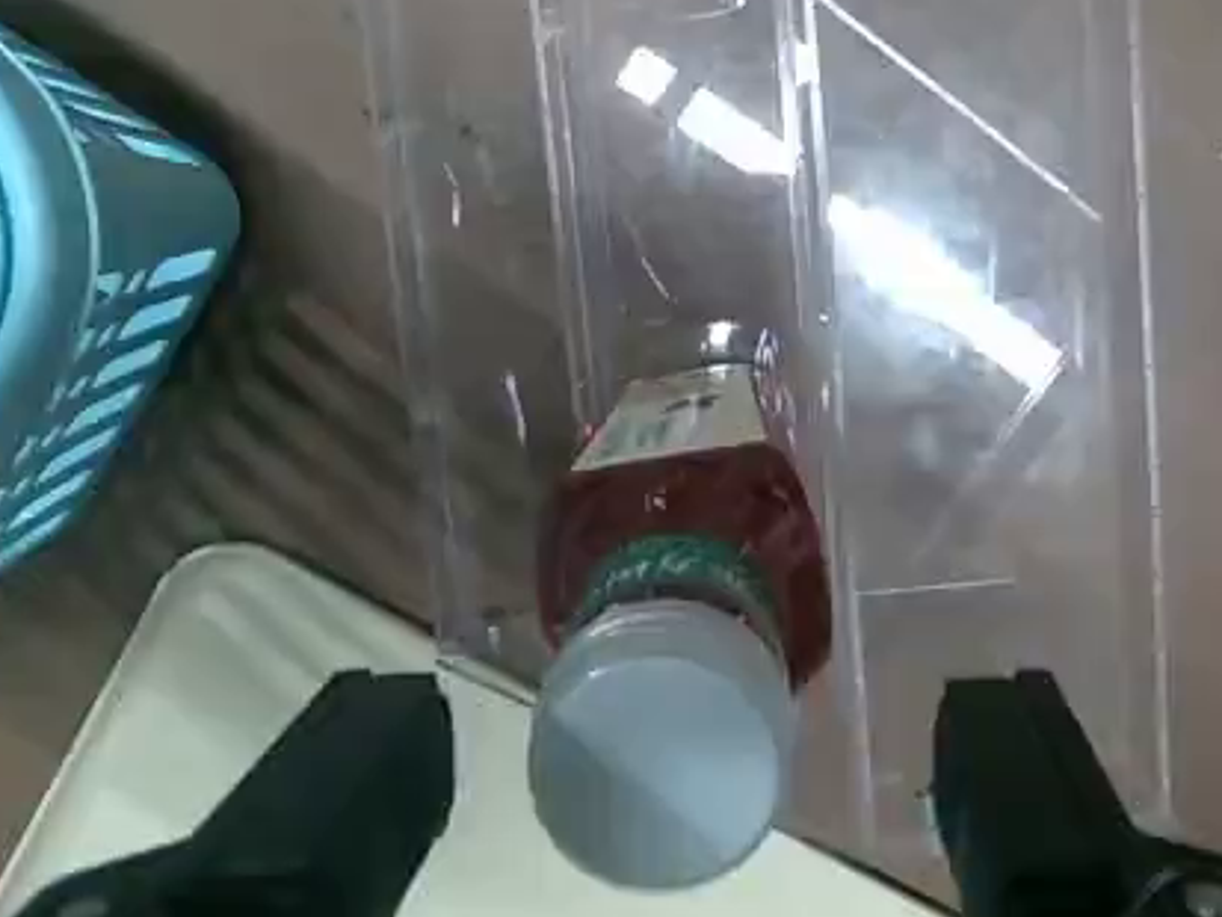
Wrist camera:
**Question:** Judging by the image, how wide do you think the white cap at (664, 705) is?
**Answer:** Approx. 0.037 meters

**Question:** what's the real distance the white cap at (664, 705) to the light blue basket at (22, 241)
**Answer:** Approx. 0.190 meters

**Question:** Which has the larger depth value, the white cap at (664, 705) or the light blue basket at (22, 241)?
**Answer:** The light blue basket

